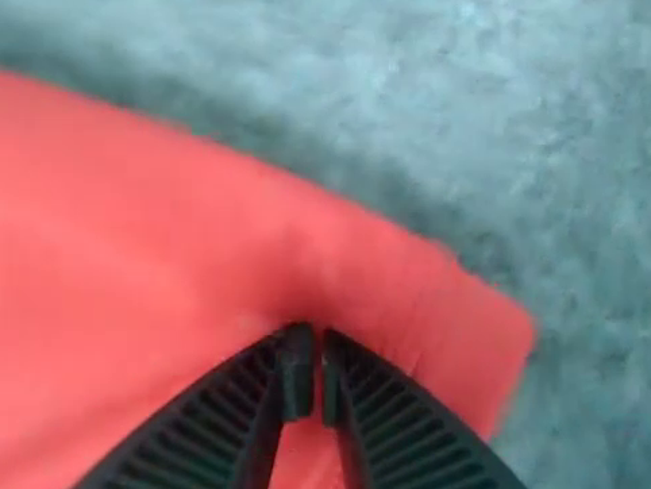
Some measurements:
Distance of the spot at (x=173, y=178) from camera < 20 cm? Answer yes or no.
Yes
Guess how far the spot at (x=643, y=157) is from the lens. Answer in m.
Approx. 0.126 m
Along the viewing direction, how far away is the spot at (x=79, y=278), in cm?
Approx. 12.0 cm
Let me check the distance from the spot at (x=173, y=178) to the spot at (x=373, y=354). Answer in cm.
Approx. 5.1 cm
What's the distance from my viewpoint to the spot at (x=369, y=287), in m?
Approx. 0.123 m
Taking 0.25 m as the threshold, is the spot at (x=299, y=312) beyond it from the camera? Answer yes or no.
No
